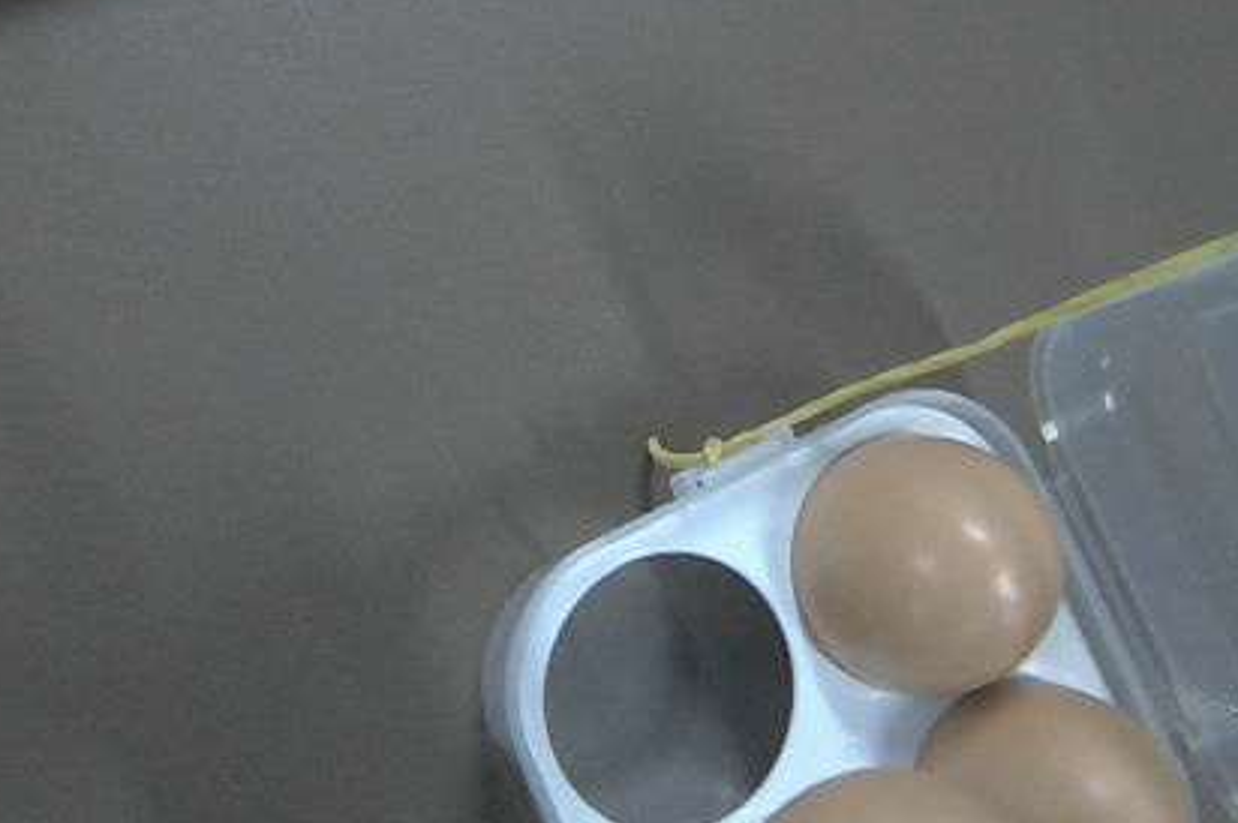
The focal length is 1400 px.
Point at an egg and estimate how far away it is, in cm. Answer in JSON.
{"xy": [926, 551], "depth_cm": 22.1}
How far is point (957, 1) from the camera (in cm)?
31.9
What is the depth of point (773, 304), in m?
0.28
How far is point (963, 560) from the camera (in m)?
0.22
